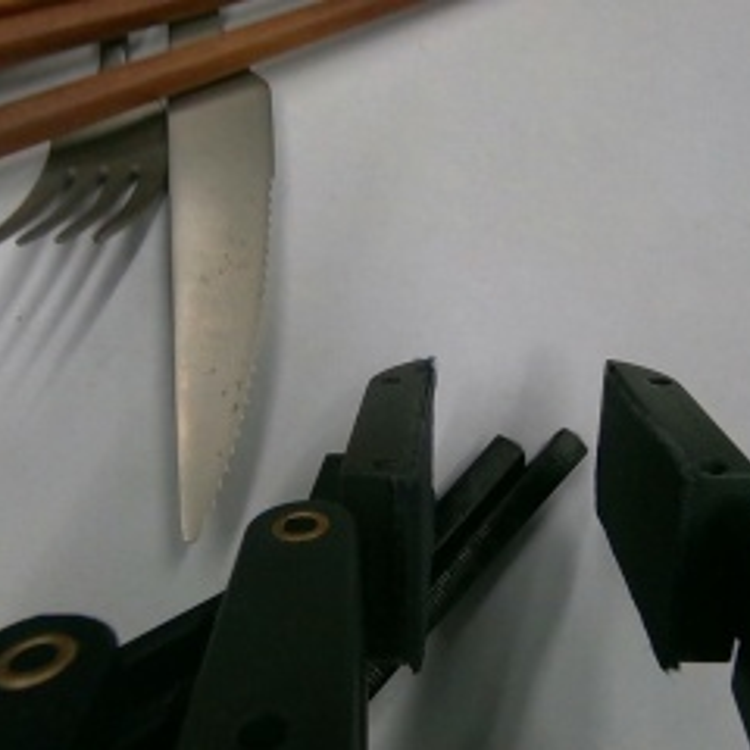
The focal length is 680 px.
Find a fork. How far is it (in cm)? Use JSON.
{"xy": [107, 164], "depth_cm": 13.4}
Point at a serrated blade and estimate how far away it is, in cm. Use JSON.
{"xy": [223, 132], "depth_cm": 13.8}
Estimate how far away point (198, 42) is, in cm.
13.9
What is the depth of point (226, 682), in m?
0.050
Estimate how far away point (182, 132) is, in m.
0.136
